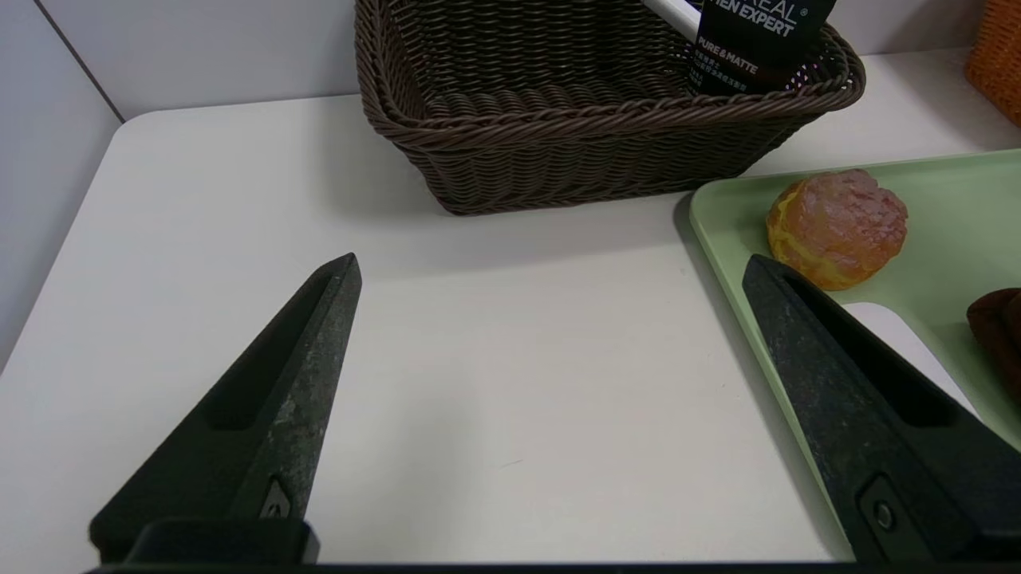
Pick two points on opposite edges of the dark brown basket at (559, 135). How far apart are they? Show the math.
Real size: about 27.0 cm
Edge pixels: (363, 108), (845, 108)
Apparent size = 845 - 363 = 482 px
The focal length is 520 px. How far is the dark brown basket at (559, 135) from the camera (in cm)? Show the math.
Distance = focal length * real size / apparent size = 520 * 27.0 / 482 = 29.1 cm
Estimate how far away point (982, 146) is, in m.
0.41
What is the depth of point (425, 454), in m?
0.26
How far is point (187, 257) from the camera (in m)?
0.34
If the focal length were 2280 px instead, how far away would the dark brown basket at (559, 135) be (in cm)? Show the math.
Distance = focal length * real size / apparent size = 2280 * 27.0 / 482 = 127.7 cm
